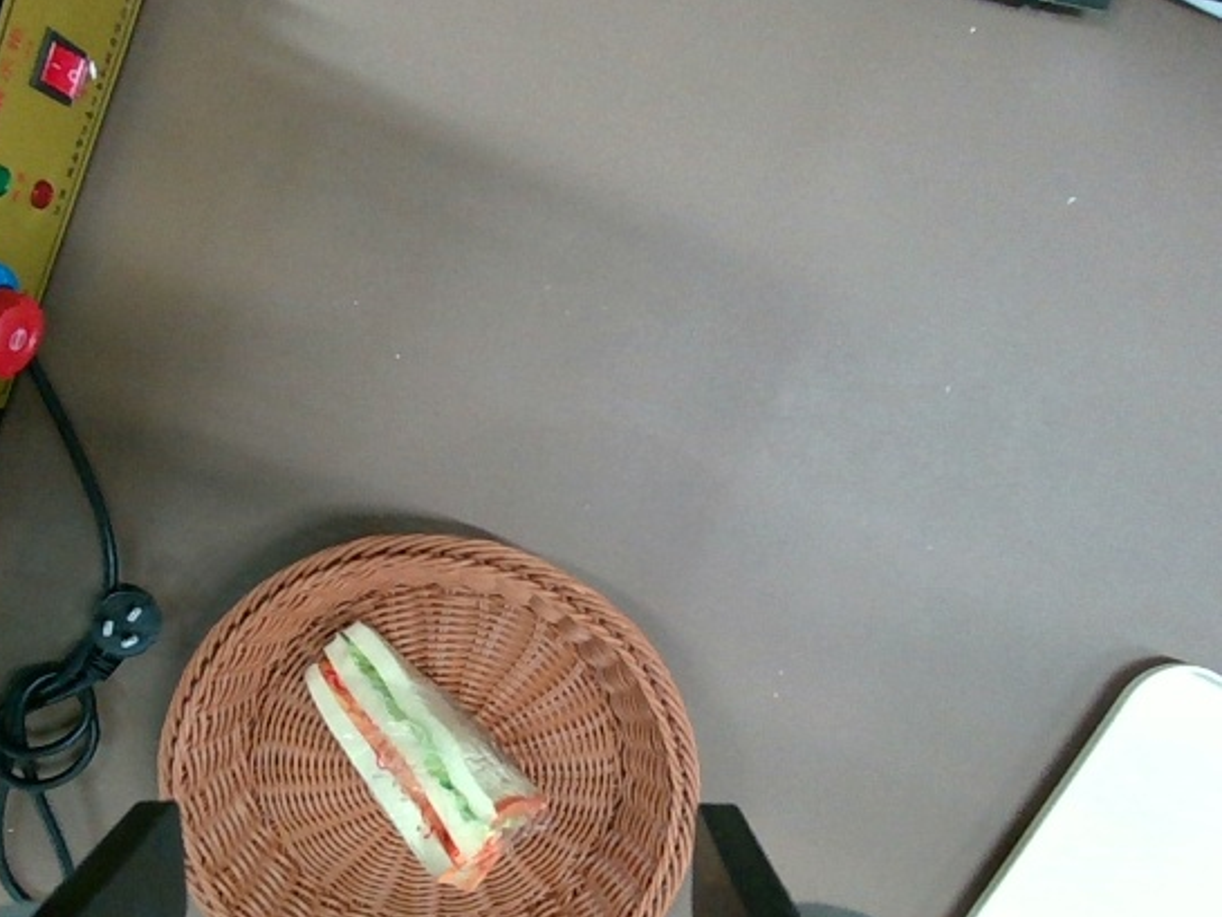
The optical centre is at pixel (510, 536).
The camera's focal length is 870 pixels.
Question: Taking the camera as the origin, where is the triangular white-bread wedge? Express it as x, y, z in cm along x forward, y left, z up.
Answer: [42.0, 4.2, -10.6]

